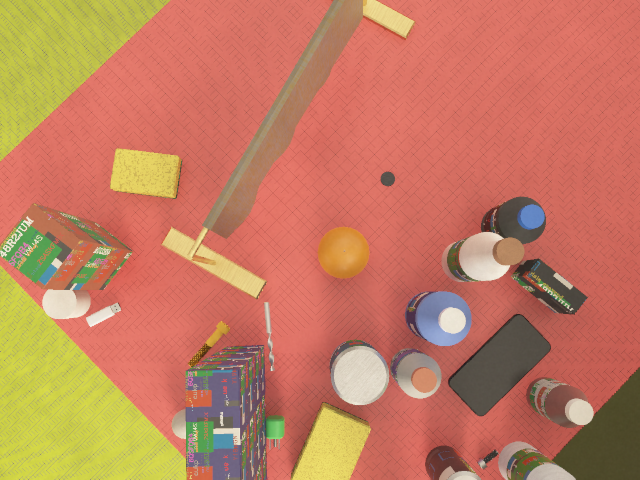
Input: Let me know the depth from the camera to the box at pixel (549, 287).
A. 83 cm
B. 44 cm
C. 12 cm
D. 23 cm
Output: A
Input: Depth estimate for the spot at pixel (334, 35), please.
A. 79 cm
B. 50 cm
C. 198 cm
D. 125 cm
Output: A
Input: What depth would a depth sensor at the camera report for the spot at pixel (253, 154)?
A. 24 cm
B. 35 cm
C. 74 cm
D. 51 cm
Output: C
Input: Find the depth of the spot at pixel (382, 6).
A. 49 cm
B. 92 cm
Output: B
